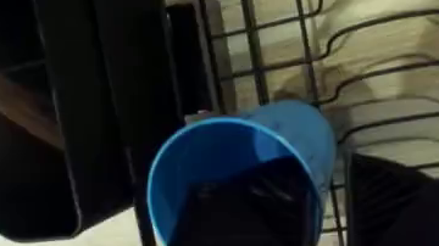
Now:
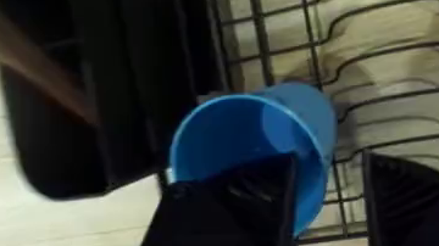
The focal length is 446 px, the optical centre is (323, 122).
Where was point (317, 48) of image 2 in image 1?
[315, 63]
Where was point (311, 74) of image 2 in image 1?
[308, 92]
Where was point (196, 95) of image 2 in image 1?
[183, 113]
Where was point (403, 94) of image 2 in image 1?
[409, 115]
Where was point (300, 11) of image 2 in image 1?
[297, 24]
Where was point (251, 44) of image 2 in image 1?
[244, 59]
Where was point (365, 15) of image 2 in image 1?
[366, 28]
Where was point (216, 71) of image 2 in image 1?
[205, 88]
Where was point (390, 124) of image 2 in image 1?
[394, 146]
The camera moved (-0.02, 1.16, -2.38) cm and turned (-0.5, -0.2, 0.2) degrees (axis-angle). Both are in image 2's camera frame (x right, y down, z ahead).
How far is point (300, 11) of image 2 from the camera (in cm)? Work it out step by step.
Same point in image 1: (297, 24)
Lens distortion: small
Without the rotation = (297, 24) rotated by (0.5, 0.2, -0.2) degrees = (298, 20)
Shift in y = 20 - 11 = 9 px, too small to triangulate
Depth ≈ 32.2 cm
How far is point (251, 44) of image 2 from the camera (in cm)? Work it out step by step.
Same point in image 1: (244, 59)
Lens distortion: small
Without the rotation = (244, 59) rotated by (0.5, 0.2, -0.2) degrees = (245, 55)
Shift in y = 55 - 44 = 11 px
Pixels from centre = 55 - 122 = -67 px
Depth = (focal length * move down - pixels from centre * move ahead) / shift = (446 * 1.16 - (-67) * (-2.38)) / 11 = (517.36 - 159.46) / 11 = 357.9 / 11 = 32.5 cm
